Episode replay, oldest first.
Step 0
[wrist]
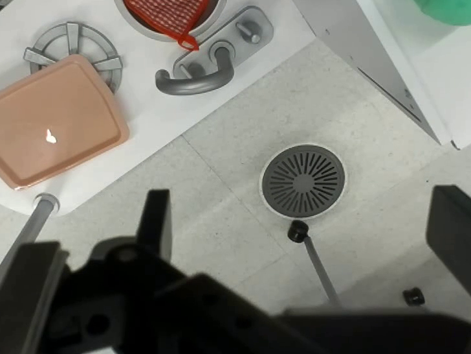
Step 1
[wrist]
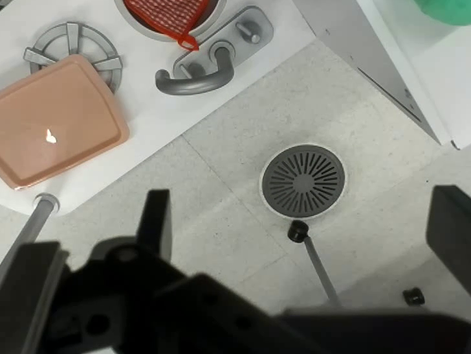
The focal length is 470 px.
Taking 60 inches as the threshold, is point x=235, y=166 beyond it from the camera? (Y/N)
N
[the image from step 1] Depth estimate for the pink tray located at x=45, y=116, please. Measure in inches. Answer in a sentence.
Its depth is about 27.2 inches.
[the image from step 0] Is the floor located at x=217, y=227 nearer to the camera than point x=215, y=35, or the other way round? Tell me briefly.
Point x=215, y=35.
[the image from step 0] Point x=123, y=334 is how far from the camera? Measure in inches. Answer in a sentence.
That's 4.6 inches.
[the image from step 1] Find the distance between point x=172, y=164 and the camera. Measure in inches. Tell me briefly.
Depth: 50.1 inches.
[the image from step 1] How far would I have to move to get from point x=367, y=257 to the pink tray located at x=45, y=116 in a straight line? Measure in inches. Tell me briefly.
approx 41.5 inches
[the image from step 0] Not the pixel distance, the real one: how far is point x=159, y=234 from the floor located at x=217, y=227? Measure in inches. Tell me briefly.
Around 49.4 inches, point to point.
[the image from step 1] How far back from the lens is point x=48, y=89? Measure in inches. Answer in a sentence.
I'd say 26.5 inches.
